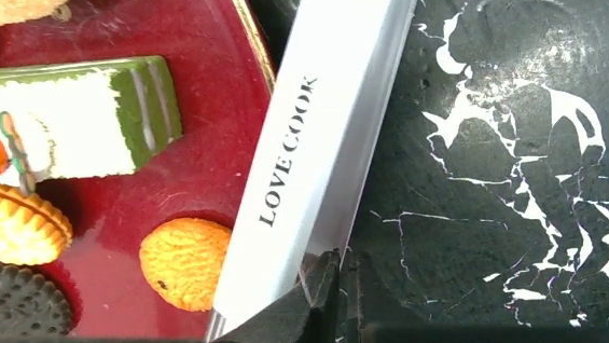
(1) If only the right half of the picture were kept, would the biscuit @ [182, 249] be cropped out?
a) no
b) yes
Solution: b)
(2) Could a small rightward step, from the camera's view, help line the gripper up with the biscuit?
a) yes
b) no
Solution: b)
